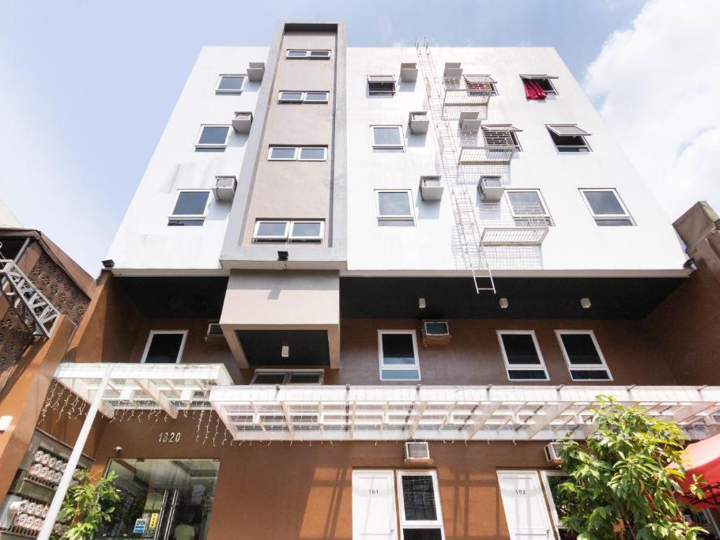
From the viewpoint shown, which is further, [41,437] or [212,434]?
[212,434]

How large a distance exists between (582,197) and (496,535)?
738 centimetres

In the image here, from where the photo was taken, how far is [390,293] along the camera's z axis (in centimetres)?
814

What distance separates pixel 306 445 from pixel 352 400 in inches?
76.6

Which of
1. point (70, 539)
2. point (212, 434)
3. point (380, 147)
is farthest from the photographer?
point (380, 147)

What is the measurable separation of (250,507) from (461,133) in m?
9.91

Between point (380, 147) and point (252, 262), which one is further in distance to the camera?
point (380, 147)

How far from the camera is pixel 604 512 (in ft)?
16.7

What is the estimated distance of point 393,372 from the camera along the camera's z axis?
26.2 ft

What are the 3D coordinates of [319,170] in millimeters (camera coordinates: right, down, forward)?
(-990, -2409, 9070)

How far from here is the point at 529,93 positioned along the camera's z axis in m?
11.6

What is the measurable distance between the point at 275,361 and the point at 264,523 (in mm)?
2822

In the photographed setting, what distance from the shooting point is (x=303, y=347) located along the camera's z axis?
292 inches

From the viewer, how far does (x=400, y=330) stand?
340 inches

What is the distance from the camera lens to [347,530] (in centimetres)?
617

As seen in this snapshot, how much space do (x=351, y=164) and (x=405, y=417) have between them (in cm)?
622

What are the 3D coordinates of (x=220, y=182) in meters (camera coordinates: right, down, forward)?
(-3.29, -2.06, 8.73)

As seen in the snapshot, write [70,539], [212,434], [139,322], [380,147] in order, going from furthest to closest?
1. [380,147]
2. [139,322]
3. [212,434]
4. [70,539]

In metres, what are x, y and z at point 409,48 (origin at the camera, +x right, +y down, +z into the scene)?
(1.63, -7.48, 12.78)

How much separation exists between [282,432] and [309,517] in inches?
55.7

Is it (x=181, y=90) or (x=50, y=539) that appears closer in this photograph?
(x=50, y=539)

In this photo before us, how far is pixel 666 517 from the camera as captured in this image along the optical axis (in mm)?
5007

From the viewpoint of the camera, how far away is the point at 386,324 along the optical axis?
28.6 feet
